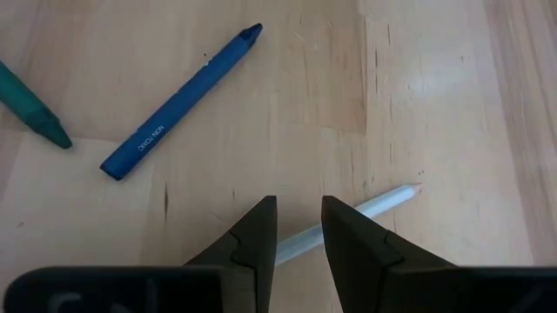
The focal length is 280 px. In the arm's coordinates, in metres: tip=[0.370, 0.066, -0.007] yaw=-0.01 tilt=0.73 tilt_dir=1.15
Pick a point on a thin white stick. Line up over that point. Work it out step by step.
Thin white stick: at (374, 204)
Going straight down, the gripper lands at: (296, 208)
Gap right in the image: about 0.038 m
Gap up in the image: about 0.003 m
Image right, in the arm's axes = (cos(yaw), sin(yaw)) = (cos(-0.01), sin(-0.01)) = (1.000, -0.010)
Image up, in the arm's axes = (-sin(yaw), cos(yaw)) = (0.010, 1.000)
Move = gap right * image right + gap up * image up = 0.038 * (1.000, -0.010) + 0.003 * (0.010, 1.000) = (0.038, 0.003) m
Target = tip + move = (0.370, 0.066) + (0.038, 0.003) = (0.408, 0.069) m
Distance to move = sqrt(0.038^2 + 0.003^2) = 0.038 m
Already lined up (within 0.02 m)? 0.038 >= 0.02, so no
